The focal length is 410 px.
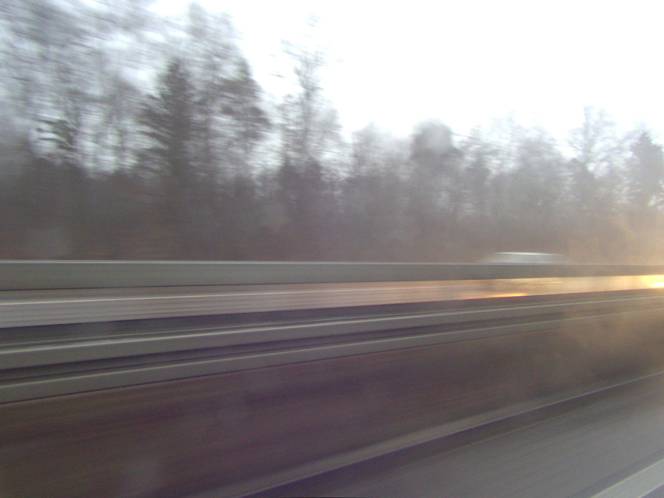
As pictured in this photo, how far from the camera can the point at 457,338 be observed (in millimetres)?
4353

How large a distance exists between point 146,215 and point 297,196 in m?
16.5

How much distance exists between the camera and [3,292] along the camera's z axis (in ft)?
8.36

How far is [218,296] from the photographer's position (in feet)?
11.2

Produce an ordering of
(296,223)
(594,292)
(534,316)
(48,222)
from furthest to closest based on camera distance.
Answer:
(296,223) → (594,292) → (534,316) → (48,222)

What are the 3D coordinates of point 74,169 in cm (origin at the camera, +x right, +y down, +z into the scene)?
(-2135, -632, 3353)

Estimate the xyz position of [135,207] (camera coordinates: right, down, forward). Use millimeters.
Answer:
(-15011, -3055, 30987)

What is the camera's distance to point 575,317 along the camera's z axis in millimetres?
5675

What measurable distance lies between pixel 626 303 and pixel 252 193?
28692 millimetres

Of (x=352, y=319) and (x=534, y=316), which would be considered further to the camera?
(x=534, y=316)

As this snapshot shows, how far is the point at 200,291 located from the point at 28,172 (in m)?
45.5

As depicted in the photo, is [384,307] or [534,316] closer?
[384,307]

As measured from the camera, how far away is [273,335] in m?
3.35

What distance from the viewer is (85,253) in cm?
285

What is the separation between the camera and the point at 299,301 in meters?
4.14

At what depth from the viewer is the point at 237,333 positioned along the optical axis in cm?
316

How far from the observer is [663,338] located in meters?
5.86

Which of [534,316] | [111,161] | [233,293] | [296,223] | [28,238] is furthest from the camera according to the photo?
[296,223]

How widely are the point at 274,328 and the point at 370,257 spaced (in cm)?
125

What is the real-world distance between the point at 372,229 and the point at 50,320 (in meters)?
38.8

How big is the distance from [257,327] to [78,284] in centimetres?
142

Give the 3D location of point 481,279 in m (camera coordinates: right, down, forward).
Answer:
(1.80, 0.35, 4.94)

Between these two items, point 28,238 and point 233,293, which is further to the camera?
point 233,293
